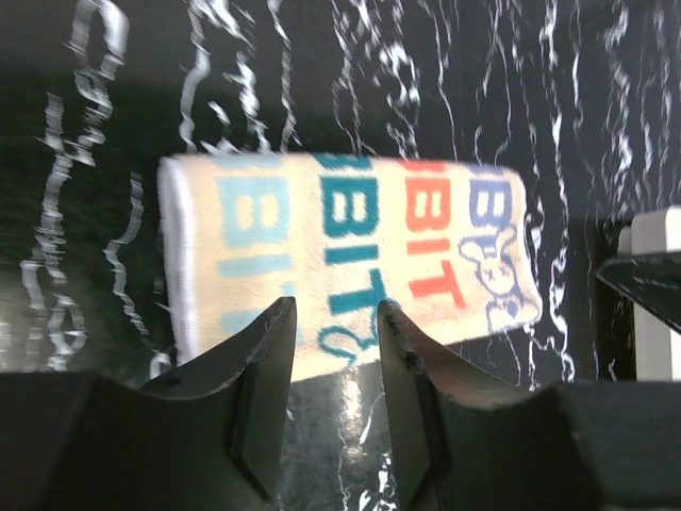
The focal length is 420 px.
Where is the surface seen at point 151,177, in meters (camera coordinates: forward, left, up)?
(0.214, 0.099, 0.043)

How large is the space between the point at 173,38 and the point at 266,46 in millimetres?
53

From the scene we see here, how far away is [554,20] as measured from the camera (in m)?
0.40

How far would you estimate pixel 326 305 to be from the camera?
0.776 feet

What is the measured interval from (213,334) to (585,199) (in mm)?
385

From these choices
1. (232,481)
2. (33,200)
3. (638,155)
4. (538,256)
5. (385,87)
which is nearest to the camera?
(232,481)

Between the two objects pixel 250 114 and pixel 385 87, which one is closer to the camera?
pixel 250 114

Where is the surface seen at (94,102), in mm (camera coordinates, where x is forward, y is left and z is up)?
(202, 122, 77)

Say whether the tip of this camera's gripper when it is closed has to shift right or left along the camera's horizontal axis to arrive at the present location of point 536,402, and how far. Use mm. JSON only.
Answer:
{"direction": "right", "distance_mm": 20}

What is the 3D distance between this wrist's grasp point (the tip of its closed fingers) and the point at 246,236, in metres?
0.08

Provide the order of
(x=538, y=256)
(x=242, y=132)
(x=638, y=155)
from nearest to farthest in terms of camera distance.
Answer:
1. (x=242, y=132)
2. (x=538, y=256)
3. (x=638, y=155)

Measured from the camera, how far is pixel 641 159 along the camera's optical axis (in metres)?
0.47

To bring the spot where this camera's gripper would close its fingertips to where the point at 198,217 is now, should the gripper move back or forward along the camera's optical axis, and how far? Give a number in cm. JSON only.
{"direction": "forward", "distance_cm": 4.6}

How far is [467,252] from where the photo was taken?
29.6 cm

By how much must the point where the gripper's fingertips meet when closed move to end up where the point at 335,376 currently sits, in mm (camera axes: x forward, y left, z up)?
(116, 2, -55)

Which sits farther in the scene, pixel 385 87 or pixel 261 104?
pixel 385 87

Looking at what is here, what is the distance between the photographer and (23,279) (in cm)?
18.6

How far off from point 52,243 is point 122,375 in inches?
2.82

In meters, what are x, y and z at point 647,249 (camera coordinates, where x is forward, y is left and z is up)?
(0.410, -0.305, 0.010)

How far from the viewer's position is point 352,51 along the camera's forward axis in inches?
10.95

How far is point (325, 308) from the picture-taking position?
9.28 inches

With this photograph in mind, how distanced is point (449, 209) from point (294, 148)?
112 millimetres

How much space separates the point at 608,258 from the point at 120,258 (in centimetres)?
45.0

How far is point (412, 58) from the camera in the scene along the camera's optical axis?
30.5 centimetres

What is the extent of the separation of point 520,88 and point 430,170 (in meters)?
0.17

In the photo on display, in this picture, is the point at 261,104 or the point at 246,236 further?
the point at 261,104

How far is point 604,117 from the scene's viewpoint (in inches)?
17.17
